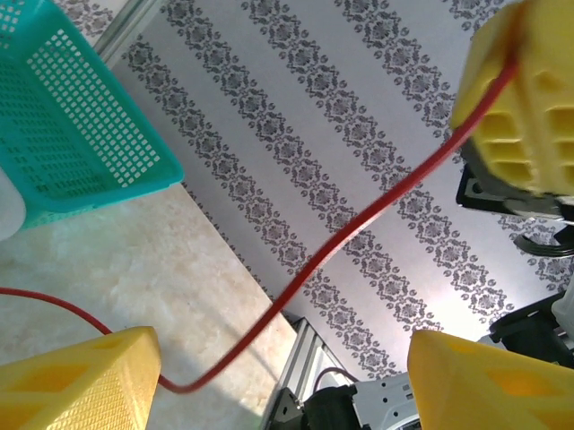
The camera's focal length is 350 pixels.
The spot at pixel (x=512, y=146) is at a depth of 115 millimetres.
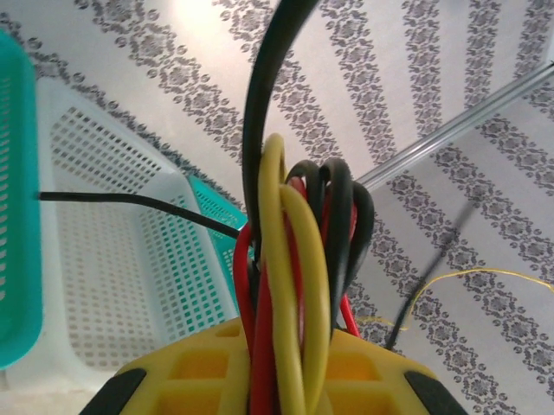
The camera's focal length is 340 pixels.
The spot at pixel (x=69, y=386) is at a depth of 218 millimetres.
